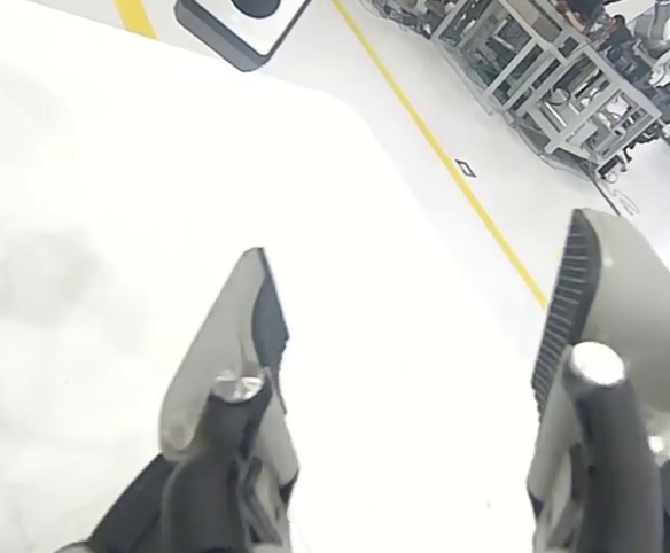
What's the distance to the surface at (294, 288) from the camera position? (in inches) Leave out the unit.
17.2
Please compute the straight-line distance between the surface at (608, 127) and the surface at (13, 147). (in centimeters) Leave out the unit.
438.6
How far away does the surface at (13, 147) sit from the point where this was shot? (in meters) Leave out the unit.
0.370
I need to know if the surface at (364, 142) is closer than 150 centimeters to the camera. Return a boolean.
True
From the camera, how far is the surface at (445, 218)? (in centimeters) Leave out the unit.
223.1
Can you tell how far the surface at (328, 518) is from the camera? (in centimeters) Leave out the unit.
33.0
